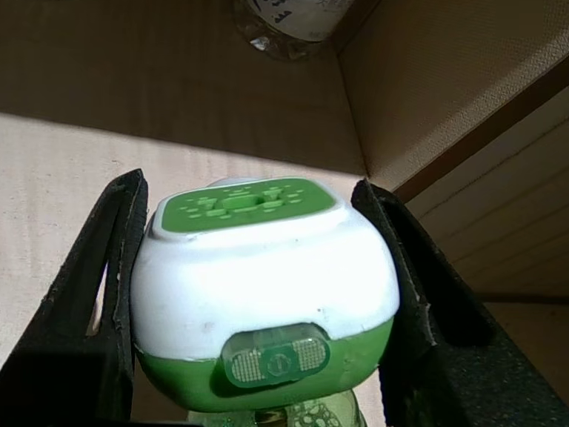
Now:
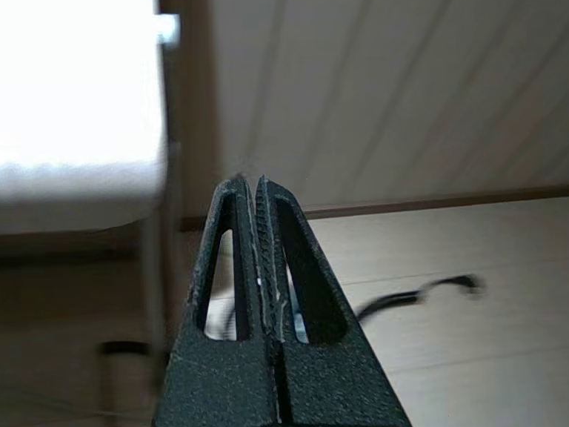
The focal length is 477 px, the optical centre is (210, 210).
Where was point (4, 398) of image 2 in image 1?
out of view
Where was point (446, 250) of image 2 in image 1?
hidden
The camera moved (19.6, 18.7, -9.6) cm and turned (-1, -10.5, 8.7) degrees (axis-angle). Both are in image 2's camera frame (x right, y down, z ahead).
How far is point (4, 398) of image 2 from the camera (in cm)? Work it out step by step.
In image 1: out of view, so can't triangulate
Depth by eye ≈ 83.4 cm
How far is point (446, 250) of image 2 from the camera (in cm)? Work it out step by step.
In image 1: hidden, so can't triangulate
Depth by eye ≈ 105.8 cm
